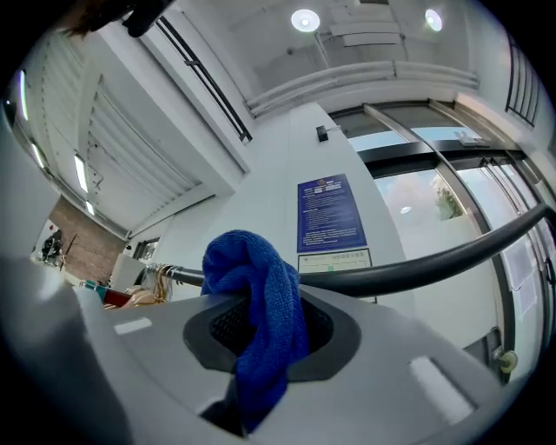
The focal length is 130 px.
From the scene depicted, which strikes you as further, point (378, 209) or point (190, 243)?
point (190, 243)

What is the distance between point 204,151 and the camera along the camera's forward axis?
885 millimetres

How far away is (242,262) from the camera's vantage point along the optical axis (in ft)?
0.28

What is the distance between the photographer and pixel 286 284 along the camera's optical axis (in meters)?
0.07

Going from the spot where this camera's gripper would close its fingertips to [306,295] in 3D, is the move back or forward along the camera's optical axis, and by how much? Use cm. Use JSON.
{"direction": "back", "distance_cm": 2.8}

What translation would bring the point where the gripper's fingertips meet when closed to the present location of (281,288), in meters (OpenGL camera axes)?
(0.009, 0.015, 0.037)

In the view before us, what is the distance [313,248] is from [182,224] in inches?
59.21

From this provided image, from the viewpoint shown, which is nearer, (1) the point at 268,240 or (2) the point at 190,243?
(1) the point at 268,240

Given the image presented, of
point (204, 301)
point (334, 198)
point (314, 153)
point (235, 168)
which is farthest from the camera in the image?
point (235, 168)

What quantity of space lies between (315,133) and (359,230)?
1.09 m

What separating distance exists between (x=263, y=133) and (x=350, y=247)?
205.3 centimetres

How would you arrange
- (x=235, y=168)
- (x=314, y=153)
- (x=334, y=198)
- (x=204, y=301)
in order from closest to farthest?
(x=204, y=301) < (x=334, y=198) < (x=314, y=153) < (x=235, y=168)

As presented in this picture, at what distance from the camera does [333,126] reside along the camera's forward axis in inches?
42.51

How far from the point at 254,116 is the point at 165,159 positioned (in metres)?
2.20

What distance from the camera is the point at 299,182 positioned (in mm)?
830

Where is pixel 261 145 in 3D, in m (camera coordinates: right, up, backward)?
(-0.200, 0.959, -1.539)

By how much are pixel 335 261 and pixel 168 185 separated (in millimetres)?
2094

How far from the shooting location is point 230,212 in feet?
3.30

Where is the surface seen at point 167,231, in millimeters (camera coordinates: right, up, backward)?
(-1554, -157, -1528)

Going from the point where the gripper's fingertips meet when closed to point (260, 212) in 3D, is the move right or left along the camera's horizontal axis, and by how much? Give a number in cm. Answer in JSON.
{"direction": "left", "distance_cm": 10.6}

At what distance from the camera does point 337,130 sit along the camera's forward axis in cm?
100.1

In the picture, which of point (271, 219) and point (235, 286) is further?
point (271, 219)

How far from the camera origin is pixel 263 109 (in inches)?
89.56

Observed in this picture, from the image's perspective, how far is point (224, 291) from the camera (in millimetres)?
85

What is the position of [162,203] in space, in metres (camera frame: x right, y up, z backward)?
(-1.938, 0.283, -1.796)

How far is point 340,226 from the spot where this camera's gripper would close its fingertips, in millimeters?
528
